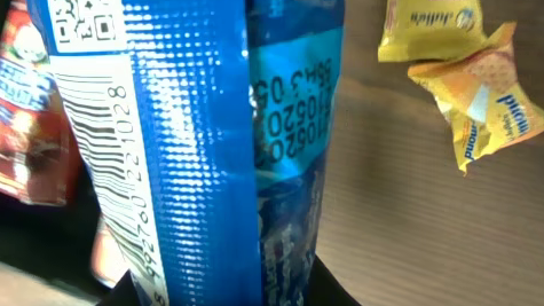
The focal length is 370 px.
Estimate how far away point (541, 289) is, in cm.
22.3
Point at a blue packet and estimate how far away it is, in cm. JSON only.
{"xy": [187, 13], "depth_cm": 4.4}
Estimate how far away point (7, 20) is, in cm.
26.5
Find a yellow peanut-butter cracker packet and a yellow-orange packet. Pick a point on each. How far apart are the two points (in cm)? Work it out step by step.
Yellow peanut-butter cracker packet: at (495, 119), depth ~ 20.4 cm
Yellow-orange packet: at (434, 30), depth ~ 23.3 cm
Gap across the image ~ 5.8 cm
Depth gap = 23.3 - 20.4 = 2.9 cm
Total distance = sqrt(gap across the image**2 + depth gap**2) = sqrt(5.8**2 + 2.9**2) = 6.5 cm
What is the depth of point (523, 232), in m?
0.228
